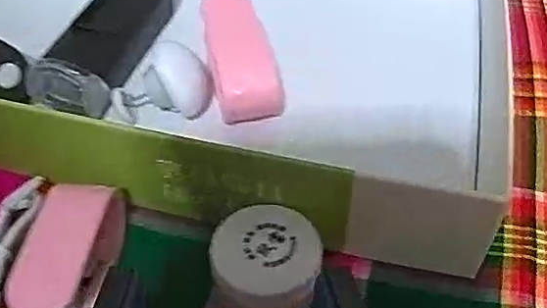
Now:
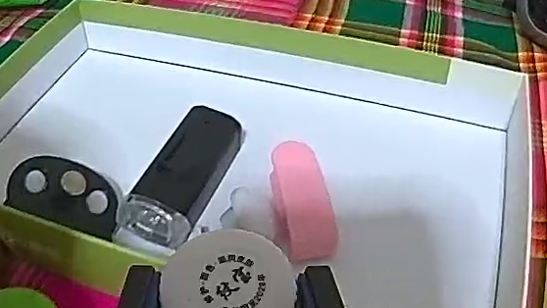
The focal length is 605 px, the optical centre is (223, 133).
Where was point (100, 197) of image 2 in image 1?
[11, 70]
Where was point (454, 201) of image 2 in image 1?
[420, 52]
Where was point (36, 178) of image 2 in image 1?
out of view
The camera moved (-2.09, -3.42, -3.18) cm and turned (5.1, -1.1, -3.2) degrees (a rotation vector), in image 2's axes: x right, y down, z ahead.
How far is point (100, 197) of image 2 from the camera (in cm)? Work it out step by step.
Match in image 1: (11, 70)
Lens distortion: too large to triangulate
Depth by eye ~ 24.2 cm
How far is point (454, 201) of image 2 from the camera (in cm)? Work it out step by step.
Match in image 1: (420, 52)
Lens distortion: too large to triangulate
Depth by eye ~ 24.5 cm
